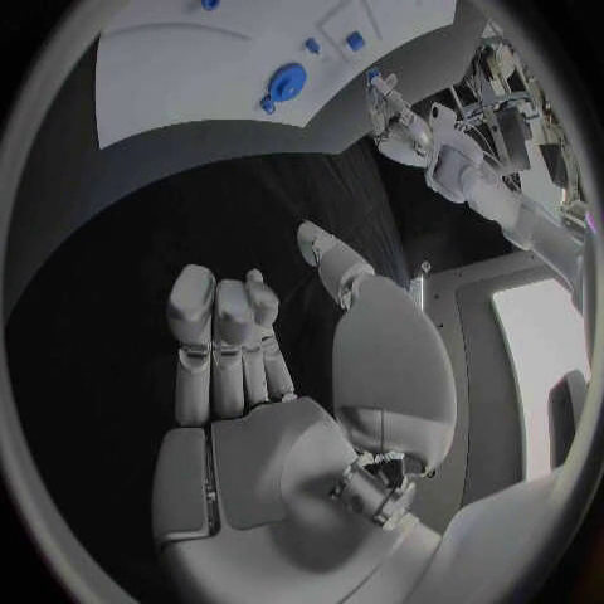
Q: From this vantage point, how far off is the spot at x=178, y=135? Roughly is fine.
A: About 16 cm.
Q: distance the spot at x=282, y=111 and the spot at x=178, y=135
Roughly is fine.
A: Just about 19 cm.
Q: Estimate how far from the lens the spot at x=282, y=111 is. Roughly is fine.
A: Estimated at 24 cm.
